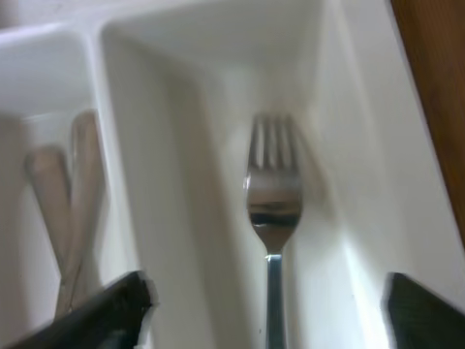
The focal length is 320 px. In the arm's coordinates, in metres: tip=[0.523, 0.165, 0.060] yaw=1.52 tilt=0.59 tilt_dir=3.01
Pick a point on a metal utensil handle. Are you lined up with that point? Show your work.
Metal utensil handle: pixel (276, 326)
Going straight down, the gripper lands at: (256, 263)
Error right in the image ~ 0.009 m
Error up in the image ~ -0.029 m
Image right, in the arm's axes = (cos(yaw), sin(yaw)) = (cos(1.52), sin(1.52)) = (0.051, 0.999)
Image up, in the arm's axes = (-sin(yaw), cos(yaw)) = (-0.999, 0.051)
Move = error right * image right + error up * image up = 0.009 * (0.051, 0.999) + (-0.029) * (-0.999, 0.051) = (0.029, 0.008) m
New position = tip + move = (0.523, 0.165) + (0.029, 0.008) = (0.552, 0.173) m
Distance to move = sqrt(0.029**2 + 0.008**2) = 0.030 m
Lined up (within 0.02 m)? 0.030 >= 0.02, so no
